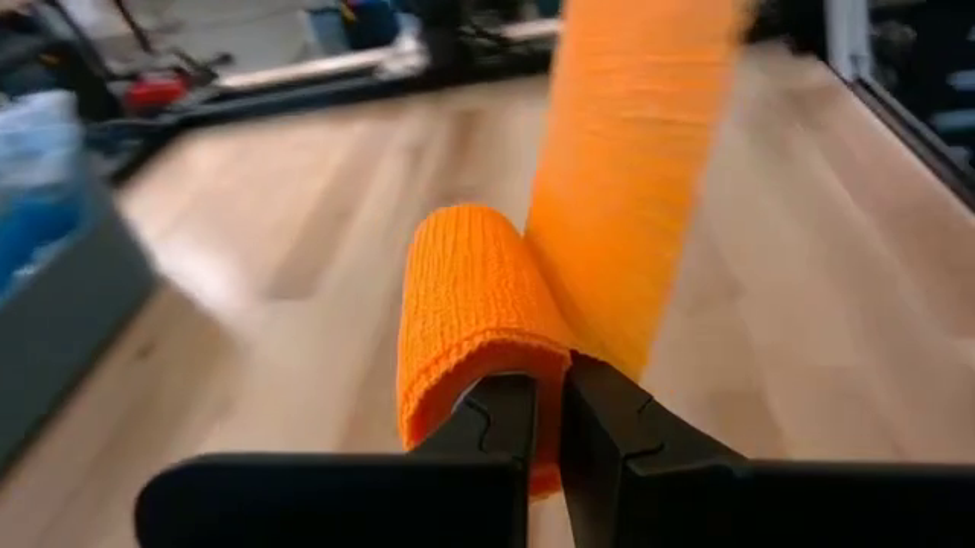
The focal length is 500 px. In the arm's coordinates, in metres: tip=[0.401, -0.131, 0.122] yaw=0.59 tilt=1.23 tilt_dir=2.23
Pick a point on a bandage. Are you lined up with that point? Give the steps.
Bandage: at (474, 329)
Going straight down, the gripper lands at: (536, 364)
Gap right in the picture ~ -0.010 m
Gap up in the picture ~ -0.009 m, after correcting for the viewing angle (in raw pixels, the point is above the landing spot)
Picture right, in the arm's axes = (cos(yaw), sin(yaw)) = (cos(0.59), sin(0.59)) = (0.831, 0.556)
Picture up, in the arm's axes = (-sin(yaw), cos(yaw)) = (-0.556, 0.831)
Move = gap right * picture right + gap up * picture up = -0.010 * (0.831, 0.556) + (-0.009) * (-0.556, 0.831) = (-0.003, -0.013) m
Goal = tip + move = (0.401, -0.131) + (-0.003, -0.013) = (0.398, -0.144) m
Length of the move = sqrt((-0.003)**2 + (-0.013)**2) = 0.013 m
Lined up (within 0.02 m)? 0.013 < 0.02, so yes
